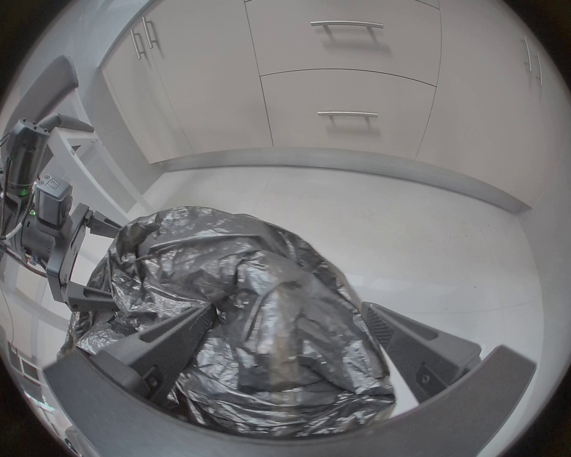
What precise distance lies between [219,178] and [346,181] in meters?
0.508

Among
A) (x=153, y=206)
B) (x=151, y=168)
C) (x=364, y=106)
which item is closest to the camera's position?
(x=364, y=106)

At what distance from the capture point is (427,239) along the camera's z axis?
32.2 cm

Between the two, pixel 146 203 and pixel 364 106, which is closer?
pixel 364 106

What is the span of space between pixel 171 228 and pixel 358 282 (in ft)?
1.092

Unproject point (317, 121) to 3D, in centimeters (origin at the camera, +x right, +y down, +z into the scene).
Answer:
(9.1, -29.7, 37.3)

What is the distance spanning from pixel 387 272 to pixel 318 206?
9.94 inches

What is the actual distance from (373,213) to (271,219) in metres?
0.291

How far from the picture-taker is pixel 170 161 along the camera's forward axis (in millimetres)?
724

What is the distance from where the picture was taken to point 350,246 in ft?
1.152

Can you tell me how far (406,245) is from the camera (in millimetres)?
325

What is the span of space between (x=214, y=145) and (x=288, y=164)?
0.299 meters

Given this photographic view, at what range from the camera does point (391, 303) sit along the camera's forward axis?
258 mm

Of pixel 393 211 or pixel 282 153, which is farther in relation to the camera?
pixel 282 153

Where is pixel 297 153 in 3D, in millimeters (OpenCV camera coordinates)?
(45, -274, 536)

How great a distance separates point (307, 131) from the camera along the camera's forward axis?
1.327 feet

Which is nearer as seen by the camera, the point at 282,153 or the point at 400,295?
the point at 400,295

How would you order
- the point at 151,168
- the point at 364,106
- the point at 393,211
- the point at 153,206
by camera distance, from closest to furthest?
the point at 364,106 < the point at 393,211 < the point at 153,206 < the point at 151,168

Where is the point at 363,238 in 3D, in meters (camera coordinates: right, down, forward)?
(0.195, 0.025, 0.357)

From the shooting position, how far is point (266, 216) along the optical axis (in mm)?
445

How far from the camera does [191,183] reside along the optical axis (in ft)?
2.102

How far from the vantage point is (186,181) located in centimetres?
66.2

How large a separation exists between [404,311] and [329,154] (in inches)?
20.00
